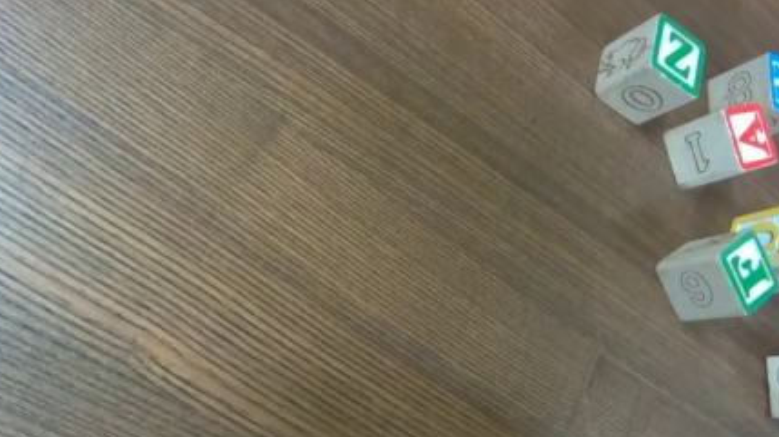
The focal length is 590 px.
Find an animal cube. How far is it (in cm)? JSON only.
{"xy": [650, 73], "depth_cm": 24.8}
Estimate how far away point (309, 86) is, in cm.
21.4
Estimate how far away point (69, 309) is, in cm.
17.2
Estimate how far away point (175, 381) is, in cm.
18.1
